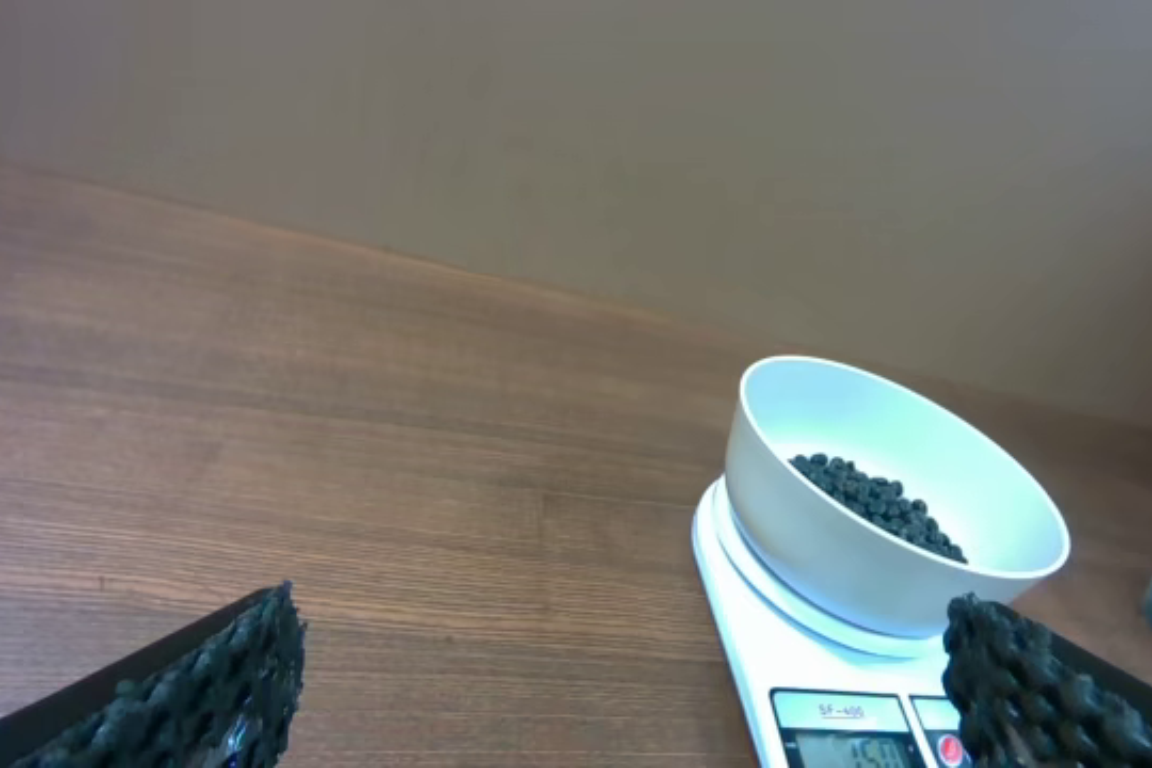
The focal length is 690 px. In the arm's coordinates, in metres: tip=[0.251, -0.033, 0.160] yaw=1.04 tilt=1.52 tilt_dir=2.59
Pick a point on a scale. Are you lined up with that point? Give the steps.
Scale: pixel (848, 707)
Spot straight below the gripper: below the image
Gap right in the image ≈ 0.143 m
Gap up in the image ≈ 0.123 m
Image right, in the arm's axes = (cos(yaw), sin(yaw)) = (cos(1.04), sin(1.04)) = (0.506, 0.862)
Image up, in the arm's axes = (-sin(yaw), cos(yaw)) = (-0.862, 0.506)
Move = gap right · image right + gap up · image up = 0.143 · (0.506, 0.862) + 0.123 · (-0.862, 0.506) = (-0.034, 0.186) m
Target = tip + move = (0.251, -0.033) + (-0.034, 0.186) = (0.217, 0.153) m
Distance to move = √((-0.034)² + 0.186²) = 0.189 m
Lined up (within 0.02 m)? 0.189 ≥ 0.02, so no
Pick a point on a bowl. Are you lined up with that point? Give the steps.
Bowl: pixel (820, 406)
Spot straight below the gripper: below the image
Gap right in the image ≈ 0.142 m
Gap up in the image ≈ 0.283 m
Image right, in the arm's axes = (cos(yaw), sin(yaw)) = (cos(1.04), sin(1.04)) = (0.506, 0.862)
Image up, in the arm's axes = (-sin(yaw), cos(yaw)) = (-0.862, 0.506)
Move = gap right · image right + gap up · image up = 0.142 · (0.506, 0.862) + 0.283 · (-0.862, 0.506) = (-0.172, 0.266) m
Target = tip + move = (0.251, -0.033) + (-0.172, 0.266) = (0.079, 0.233) m
Distance to move = √((-0.172)² + 0.266²) = 0.317 m
Lined up (within 0.02 m)? 0.317 ≥ 0.02, so no
